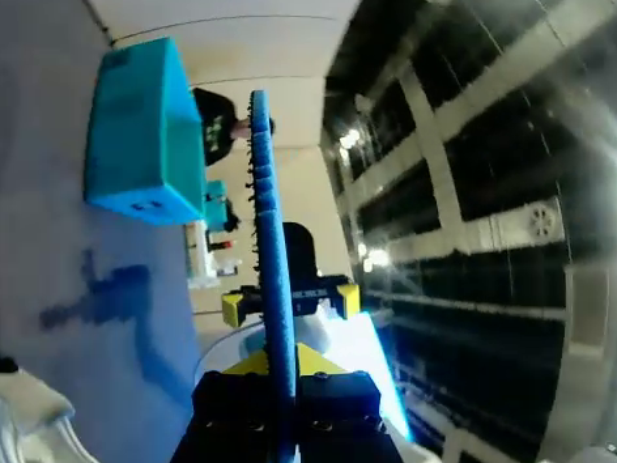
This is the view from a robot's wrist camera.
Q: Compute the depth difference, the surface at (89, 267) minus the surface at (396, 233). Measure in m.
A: -4.90 m
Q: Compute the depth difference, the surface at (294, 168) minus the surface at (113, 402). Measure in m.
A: 2.53 m
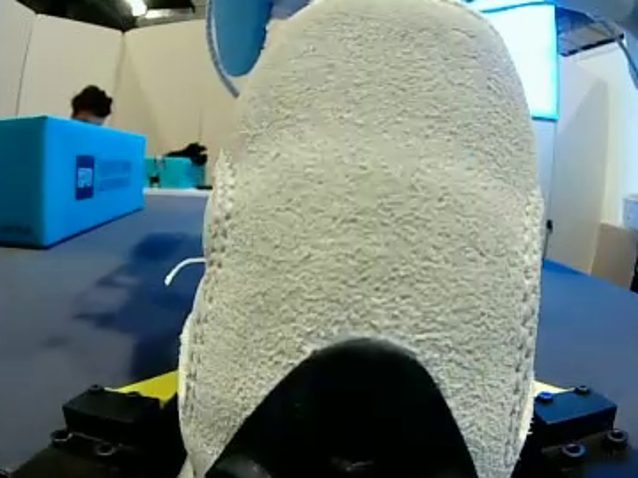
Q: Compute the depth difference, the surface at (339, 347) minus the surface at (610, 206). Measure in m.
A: -2.31 m
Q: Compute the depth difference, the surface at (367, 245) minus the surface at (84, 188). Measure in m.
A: -0.34 m
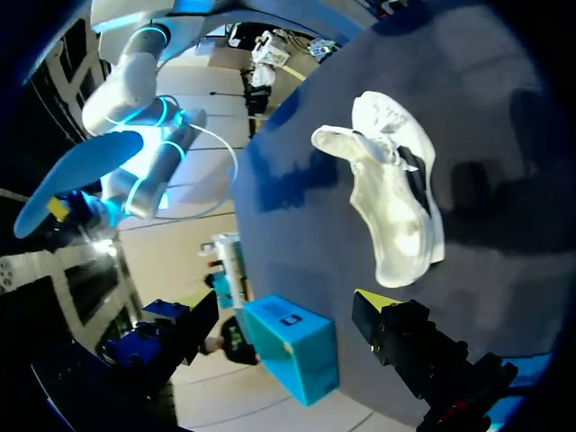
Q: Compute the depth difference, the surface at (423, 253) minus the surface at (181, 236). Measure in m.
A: -1.84 m
